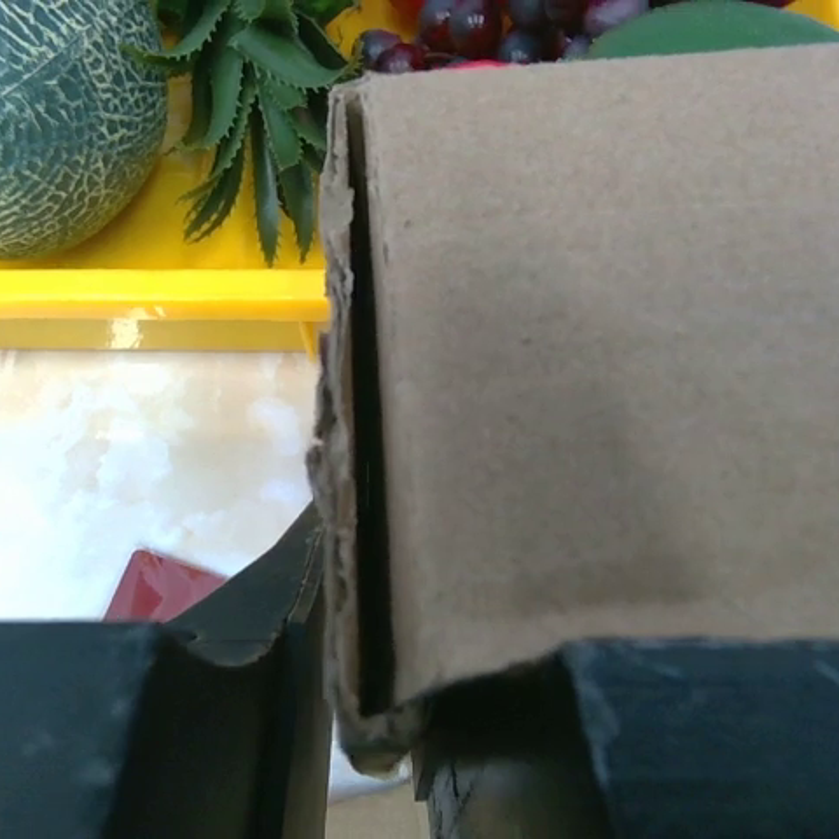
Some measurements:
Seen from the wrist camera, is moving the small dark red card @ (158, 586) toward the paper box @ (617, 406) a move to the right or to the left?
right
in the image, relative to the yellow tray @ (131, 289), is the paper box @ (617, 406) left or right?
right
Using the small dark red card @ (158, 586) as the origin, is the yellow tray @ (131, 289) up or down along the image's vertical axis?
up
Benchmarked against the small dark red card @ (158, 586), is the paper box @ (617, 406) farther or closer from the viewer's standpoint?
closer
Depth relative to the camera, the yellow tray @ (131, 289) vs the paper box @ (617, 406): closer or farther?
farther
